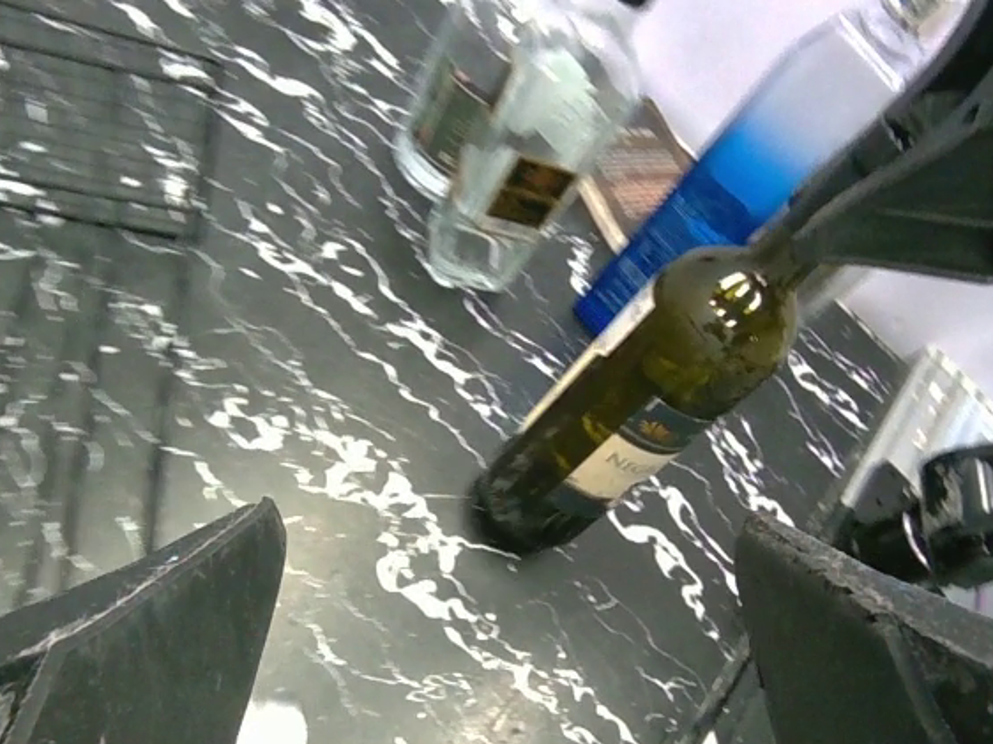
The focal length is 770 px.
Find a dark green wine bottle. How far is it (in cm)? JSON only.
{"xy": [697, 340], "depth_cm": 34.6}
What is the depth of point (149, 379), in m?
0.44
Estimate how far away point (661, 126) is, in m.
0.75
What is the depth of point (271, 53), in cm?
58.9
